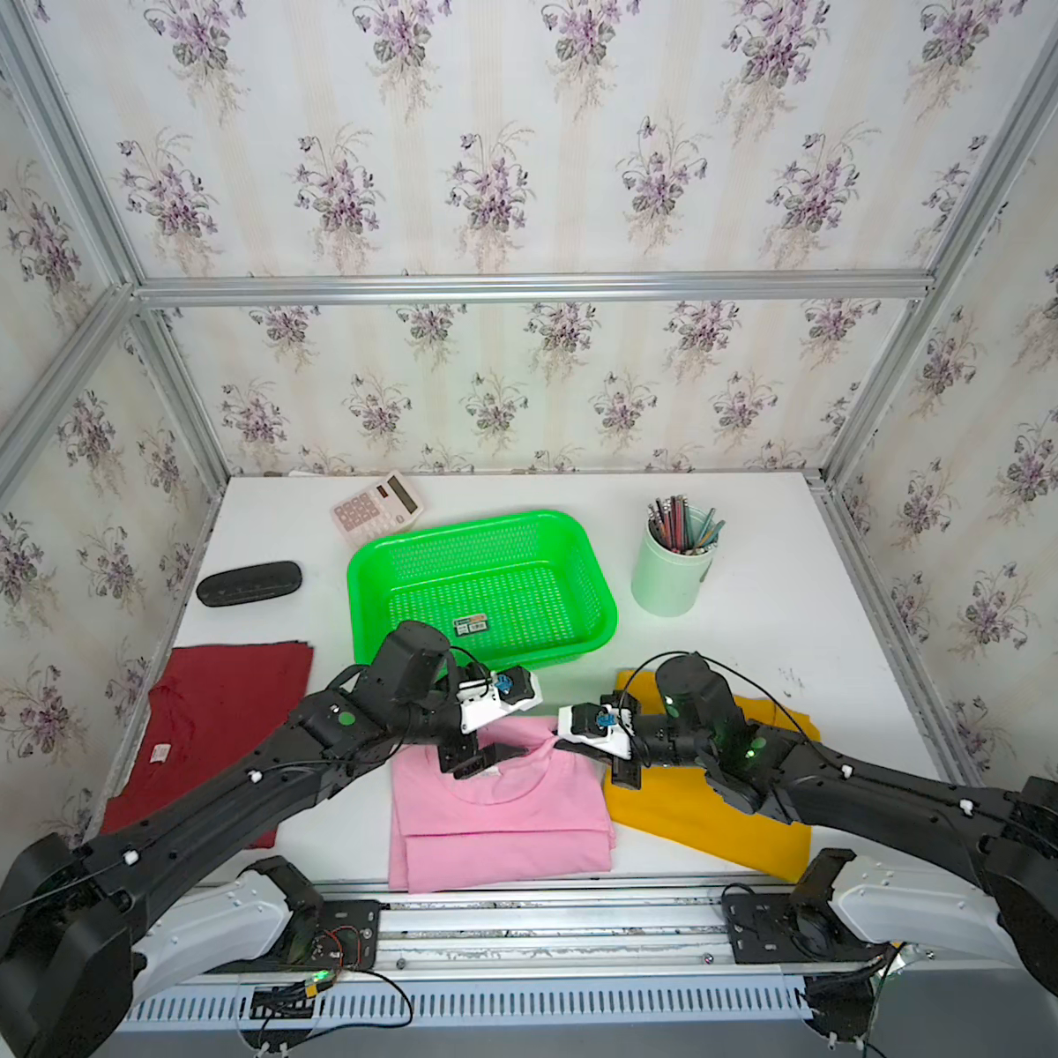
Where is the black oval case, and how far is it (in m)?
(253, 581), 1.037 m
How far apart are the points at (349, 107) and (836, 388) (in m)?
0.89
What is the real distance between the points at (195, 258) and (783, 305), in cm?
90.1
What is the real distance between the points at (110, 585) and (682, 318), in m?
0.97
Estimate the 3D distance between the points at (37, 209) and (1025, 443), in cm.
129.2
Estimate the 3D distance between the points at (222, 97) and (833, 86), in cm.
75.8
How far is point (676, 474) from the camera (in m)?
1.27
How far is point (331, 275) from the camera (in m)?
0.98
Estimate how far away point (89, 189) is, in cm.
83.6
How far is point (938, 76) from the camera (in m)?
0.79
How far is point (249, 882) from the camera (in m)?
0.63
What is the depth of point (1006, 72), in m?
0.78
